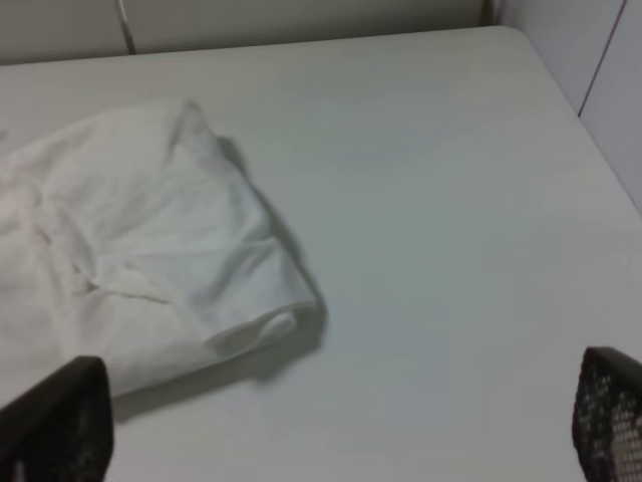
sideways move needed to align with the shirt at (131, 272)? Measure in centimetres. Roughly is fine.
13 cm to the left.

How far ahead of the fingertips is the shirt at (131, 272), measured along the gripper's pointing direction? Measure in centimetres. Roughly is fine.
Roughly 31 cm.

